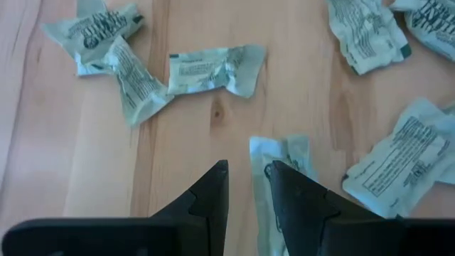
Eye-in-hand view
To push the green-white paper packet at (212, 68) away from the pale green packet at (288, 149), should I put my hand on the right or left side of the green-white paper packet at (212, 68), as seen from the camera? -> right
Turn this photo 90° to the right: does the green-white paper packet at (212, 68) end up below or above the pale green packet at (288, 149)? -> above
